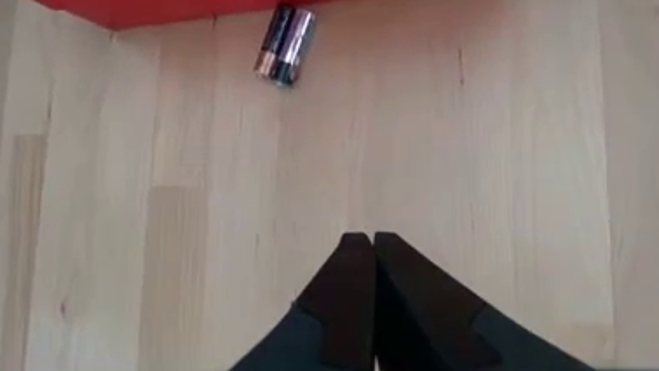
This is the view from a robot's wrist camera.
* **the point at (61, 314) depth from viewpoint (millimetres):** 391
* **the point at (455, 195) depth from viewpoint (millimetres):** 322
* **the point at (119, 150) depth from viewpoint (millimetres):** 397
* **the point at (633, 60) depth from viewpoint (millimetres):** 305
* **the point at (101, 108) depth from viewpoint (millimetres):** 407
